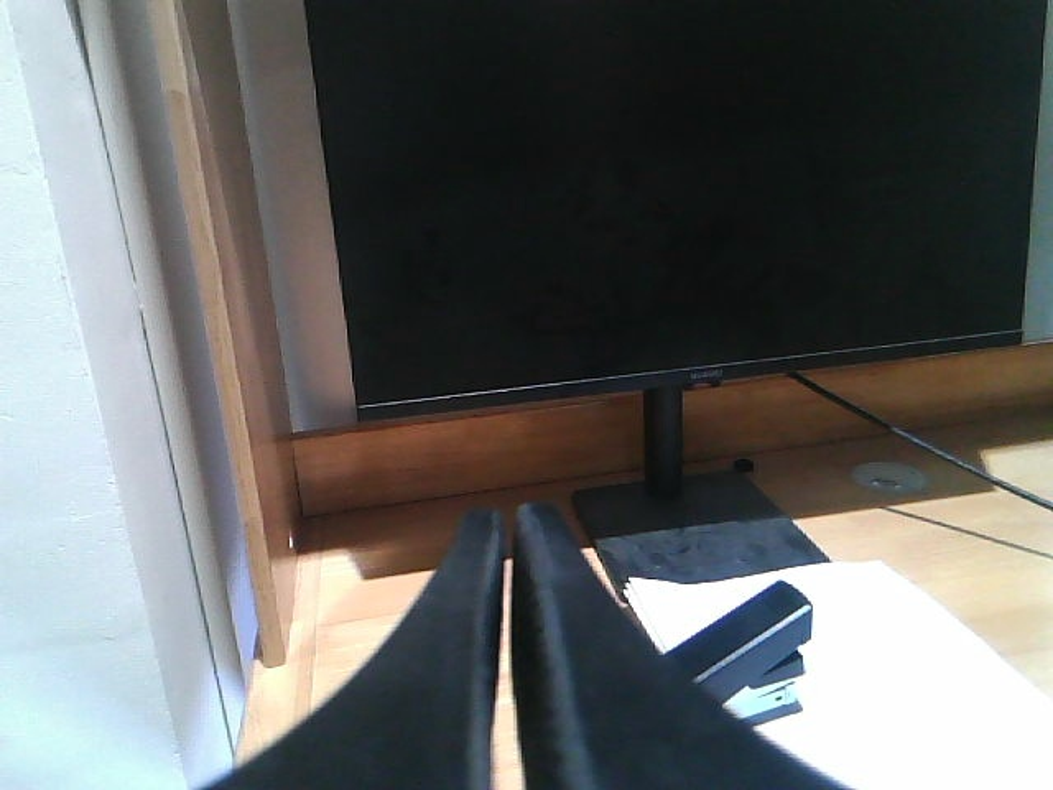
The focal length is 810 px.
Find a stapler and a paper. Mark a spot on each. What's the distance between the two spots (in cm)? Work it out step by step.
Stapler: pixel (747, 662), depth ~ 46.6 cm
Paper: pixel (912, 703), depth ~ 46.6 cm
Difference in the image plane ~ 9.6 cm
Depth difference = 46.6 - 46.6 = 0.0 cm
Distance = sqrt(difference in the image plane**2 + depth difference**2) = sqrt(9.6**2 + 0.0**2) = 9.6 cm
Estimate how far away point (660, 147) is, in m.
0.585
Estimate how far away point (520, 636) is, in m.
0.100
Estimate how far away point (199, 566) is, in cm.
64.6
